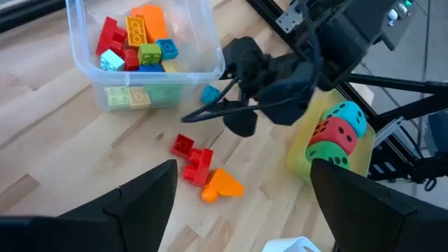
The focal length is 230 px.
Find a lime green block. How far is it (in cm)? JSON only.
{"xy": [119, 98], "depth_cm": 36.9}
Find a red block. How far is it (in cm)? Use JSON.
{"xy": [333, 130], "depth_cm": 52.1}
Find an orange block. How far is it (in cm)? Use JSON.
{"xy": [222, 185], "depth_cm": 39.6}
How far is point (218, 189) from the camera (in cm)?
39.0
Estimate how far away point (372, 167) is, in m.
0.810
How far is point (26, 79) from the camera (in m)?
0.336
